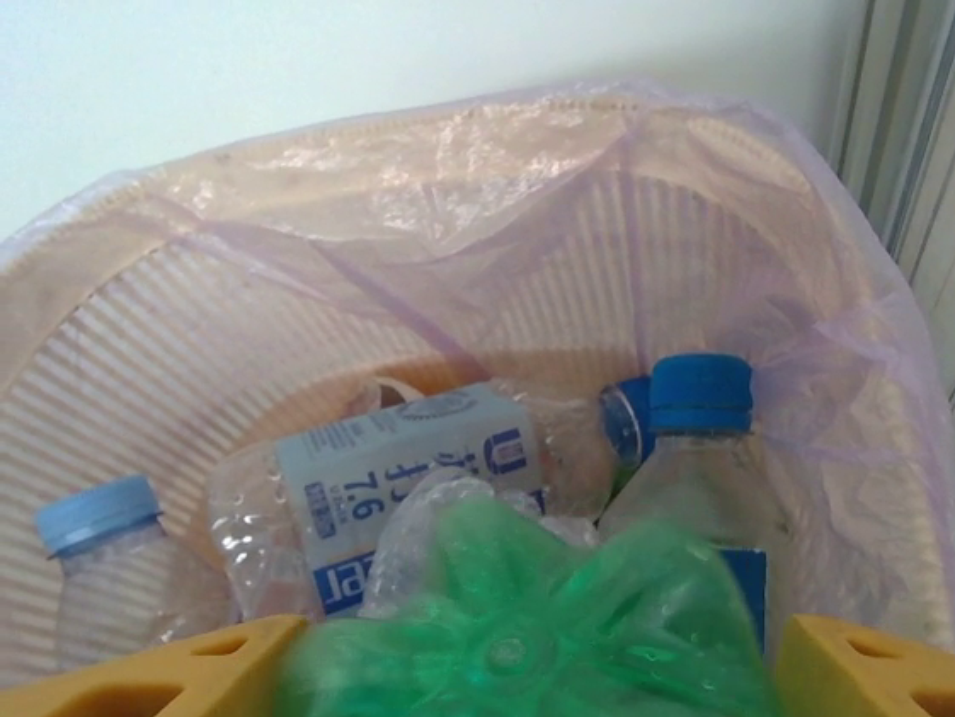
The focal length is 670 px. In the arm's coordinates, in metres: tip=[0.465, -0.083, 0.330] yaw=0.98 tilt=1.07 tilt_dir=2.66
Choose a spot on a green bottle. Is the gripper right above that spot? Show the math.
Green bottle: pixel (554, 680)
Spot straight below the gripper: (545, 646)
Error right in the image ≈ 0.003 m
Error up in the image ≈ -0.006 m
Image right, in the arm's axes = (cos(yaw), sin(yaw)) = (cos(0.98), sin(0.98)) = (0.557, 0.830)
Image up, in the arm's axes = (-sin(yaw), cos(yaw)) = (-0.830, 0.557)
Move = error right · image right + error up · image up = 0.003 · (0.557, 0.830) + (-0.006) · (-0.830, 0.557) = (0.007, -0.001) m
Target = tip + move = (0.465, -0.083) + (0.007, -0.001) = (0.472, -0.084) m
Distance to move = √(0.007² + (-0.001)²) = 0.007 m
Lined up (within 0.02 m)? 0.007 < 0.02, so yes
